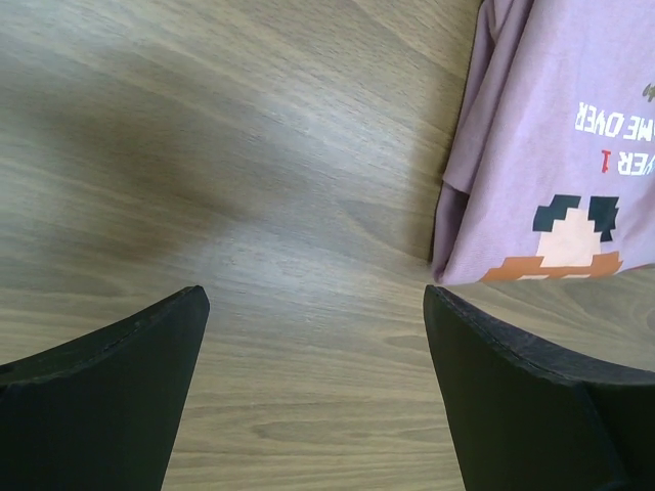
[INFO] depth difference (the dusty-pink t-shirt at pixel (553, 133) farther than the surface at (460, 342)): 8.8 cm.
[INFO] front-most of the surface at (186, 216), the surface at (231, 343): The surface at (186, 216).
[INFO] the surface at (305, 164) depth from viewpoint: 18.2 cm.
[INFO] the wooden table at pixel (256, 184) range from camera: 17.5 cm.
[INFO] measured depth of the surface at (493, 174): 19.7 cm.
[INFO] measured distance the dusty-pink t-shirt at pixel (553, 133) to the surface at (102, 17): 20.1 cm.
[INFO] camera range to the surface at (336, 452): 26.2 cm.
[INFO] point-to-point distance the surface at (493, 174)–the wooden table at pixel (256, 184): 11.6 cm.
